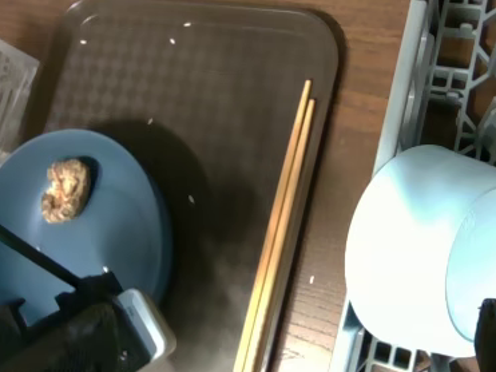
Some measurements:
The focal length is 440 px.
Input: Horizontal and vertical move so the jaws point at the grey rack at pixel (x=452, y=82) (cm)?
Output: right: 11.1 cm and up: 0.3 cm
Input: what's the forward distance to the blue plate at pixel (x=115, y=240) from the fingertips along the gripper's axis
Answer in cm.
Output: 25.0 cm
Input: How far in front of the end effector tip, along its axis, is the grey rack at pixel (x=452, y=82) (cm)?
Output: 25.3 cm
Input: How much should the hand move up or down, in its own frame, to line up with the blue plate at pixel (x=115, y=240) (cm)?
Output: down: 13.4 cm
